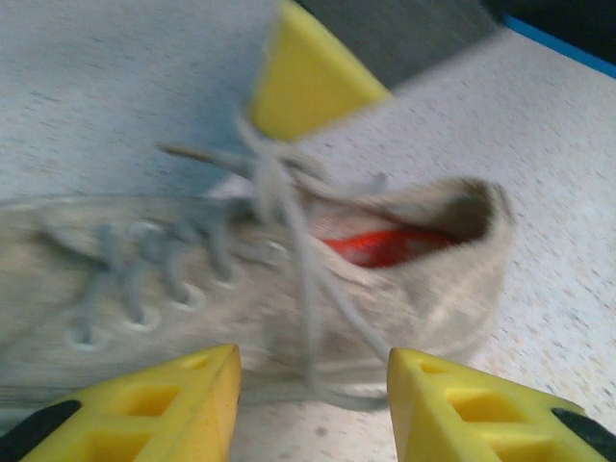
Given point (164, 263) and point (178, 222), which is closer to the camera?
point (164, 263)

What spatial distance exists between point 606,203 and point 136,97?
36.4 cm

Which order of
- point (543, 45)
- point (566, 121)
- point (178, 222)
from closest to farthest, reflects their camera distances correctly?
point (178, 222), point (566, 121), point (543, 45)

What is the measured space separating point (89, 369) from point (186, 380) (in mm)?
53

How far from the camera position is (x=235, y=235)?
120mm

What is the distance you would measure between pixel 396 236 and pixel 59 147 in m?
0.198

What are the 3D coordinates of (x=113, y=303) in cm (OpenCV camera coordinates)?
(-6.1, 2.3, 11.7)

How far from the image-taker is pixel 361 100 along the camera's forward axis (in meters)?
0.095

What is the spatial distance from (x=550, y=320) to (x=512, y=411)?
183mm

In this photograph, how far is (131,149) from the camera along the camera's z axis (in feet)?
0.745

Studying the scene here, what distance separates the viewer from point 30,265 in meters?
0.131

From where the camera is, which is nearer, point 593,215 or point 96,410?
point 96,410

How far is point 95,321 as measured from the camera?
0.113 metres

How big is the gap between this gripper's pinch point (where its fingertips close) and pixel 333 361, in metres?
0.034

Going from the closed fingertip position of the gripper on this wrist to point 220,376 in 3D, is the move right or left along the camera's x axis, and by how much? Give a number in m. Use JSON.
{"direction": "left", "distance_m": 0.019}

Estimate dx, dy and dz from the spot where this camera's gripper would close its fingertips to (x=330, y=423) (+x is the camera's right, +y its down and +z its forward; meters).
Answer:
(0.008, 0.046, 0.063)

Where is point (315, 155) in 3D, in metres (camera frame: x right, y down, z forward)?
(0.005, -0.051, 0.257)

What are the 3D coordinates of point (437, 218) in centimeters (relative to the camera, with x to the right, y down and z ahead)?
(5.3, -0.5, 15.4)

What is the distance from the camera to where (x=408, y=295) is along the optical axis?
12.7 centimetres

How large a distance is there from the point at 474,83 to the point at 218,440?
0.398m

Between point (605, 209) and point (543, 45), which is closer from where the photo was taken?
point (605, 209)

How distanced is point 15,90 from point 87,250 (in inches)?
7.11

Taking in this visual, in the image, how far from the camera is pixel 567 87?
16.30 inches

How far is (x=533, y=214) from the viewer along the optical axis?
10.50 inches

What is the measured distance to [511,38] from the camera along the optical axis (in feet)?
1.548

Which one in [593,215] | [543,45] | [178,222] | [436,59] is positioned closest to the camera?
[436,59]

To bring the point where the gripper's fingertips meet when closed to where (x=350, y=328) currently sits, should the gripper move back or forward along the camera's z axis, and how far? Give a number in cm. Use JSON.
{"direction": "forward", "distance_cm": 3.0}
